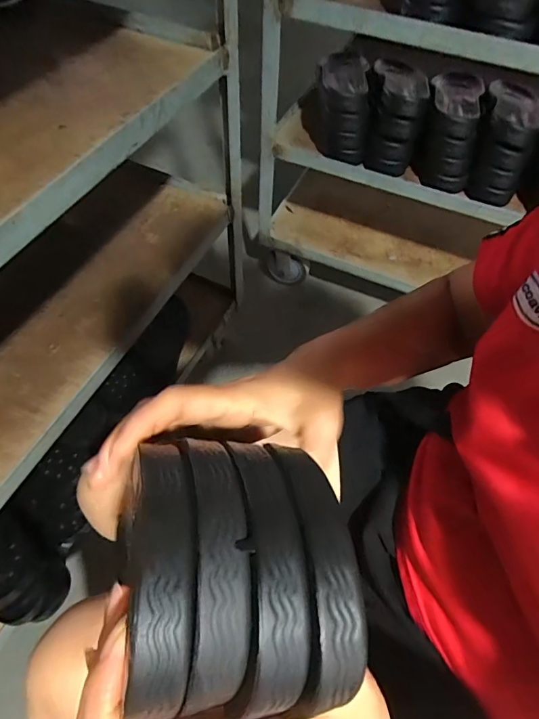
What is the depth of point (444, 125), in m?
0.775
